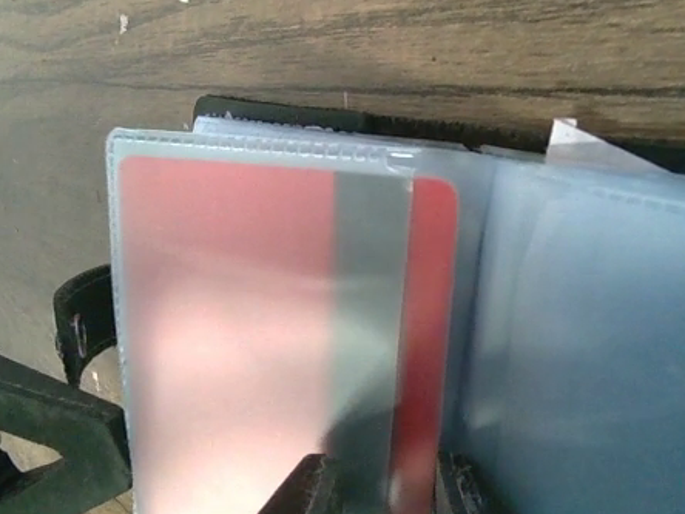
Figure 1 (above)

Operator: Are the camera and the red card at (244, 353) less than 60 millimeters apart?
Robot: No.
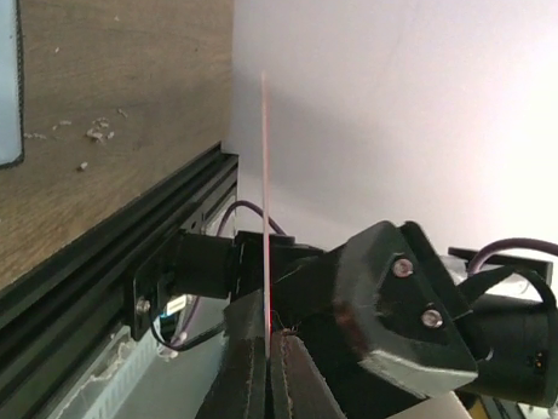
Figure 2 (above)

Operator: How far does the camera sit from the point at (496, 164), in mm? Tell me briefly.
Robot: Depth: 717 millimeters.
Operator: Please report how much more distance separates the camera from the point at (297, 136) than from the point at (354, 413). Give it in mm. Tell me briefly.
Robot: Roughly 550 millimeters.
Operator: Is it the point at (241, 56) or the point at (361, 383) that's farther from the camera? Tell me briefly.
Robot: Probably the point at (241, 56).
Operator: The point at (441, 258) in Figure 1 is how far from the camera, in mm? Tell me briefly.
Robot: Close to 81 millimeters.
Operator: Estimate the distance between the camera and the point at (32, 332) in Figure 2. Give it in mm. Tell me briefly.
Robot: Depth: 280 millimeters.
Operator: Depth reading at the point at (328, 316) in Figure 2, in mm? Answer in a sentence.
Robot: The camera is 205 millimeters from the point at (328, 316) in Figure 2.
